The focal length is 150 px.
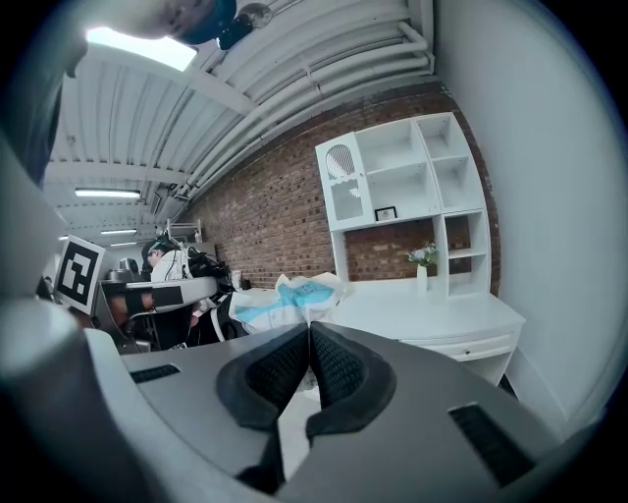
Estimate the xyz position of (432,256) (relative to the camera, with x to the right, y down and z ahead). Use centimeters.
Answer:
(76.4, 5.8, 80.2)

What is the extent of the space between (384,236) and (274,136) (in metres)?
1.656

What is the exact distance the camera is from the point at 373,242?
1149 mm

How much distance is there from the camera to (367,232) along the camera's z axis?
1162 mm

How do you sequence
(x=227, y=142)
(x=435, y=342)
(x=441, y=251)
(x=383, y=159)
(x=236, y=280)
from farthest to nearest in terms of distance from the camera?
(x=236, y=280), (x=227, y=142), (x=383, y=159), (x=441, y=251), (x=435, y=342)

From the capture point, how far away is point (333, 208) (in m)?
0.959

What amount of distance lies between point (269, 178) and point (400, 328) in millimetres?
1807

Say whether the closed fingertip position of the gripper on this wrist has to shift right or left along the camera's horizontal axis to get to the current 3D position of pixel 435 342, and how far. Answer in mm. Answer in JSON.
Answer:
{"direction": "right", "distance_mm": 514}

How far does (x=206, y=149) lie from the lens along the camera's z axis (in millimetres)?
1730

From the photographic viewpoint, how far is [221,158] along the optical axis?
1576 millimetres

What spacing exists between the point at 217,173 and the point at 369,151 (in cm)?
204.4

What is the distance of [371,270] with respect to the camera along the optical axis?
46.20 inches

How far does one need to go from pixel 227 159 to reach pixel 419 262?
242.7 centimetres

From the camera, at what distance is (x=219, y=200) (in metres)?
2.105

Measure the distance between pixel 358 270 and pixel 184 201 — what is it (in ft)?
11.590

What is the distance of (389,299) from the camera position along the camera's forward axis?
2.920 feet

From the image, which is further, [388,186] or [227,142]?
[227,142]

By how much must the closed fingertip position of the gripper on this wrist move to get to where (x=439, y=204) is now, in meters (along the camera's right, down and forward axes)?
(0.726, -0.299, 0.573)

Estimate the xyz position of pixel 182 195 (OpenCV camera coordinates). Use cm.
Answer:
(-245.6, -97.0, 214.5)

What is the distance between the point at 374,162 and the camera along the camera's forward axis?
101.4cm

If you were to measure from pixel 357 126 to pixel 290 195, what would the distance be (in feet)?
3.050

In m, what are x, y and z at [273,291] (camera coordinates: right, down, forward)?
(-0.450, 0.488, 1.593)

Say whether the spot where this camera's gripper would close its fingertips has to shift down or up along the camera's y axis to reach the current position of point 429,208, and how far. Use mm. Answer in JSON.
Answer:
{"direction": "up", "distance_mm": 320}

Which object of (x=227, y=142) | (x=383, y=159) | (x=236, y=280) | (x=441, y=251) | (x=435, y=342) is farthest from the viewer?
(x=236, y=280)

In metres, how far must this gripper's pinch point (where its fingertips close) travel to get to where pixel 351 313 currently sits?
0.802

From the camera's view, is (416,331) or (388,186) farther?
(388,186)
